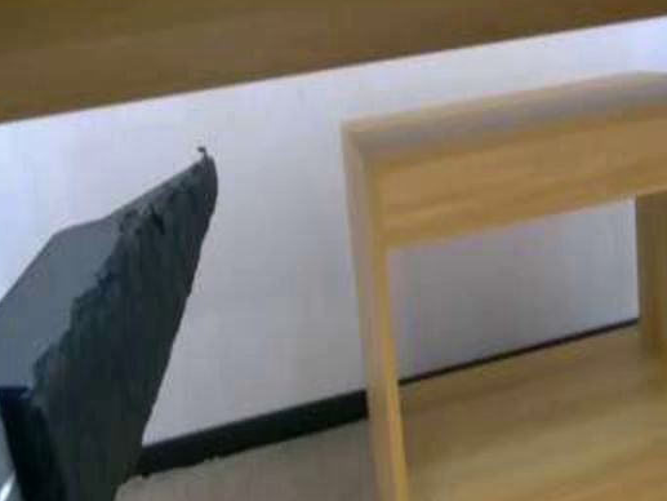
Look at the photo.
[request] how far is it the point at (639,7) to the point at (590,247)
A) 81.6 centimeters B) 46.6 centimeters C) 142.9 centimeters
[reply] B)
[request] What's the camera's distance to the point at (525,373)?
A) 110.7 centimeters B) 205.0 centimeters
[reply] A)
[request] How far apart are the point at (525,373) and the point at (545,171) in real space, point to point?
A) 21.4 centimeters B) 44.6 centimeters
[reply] B)
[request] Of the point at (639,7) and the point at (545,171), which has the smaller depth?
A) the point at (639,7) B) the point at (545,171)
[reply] B)
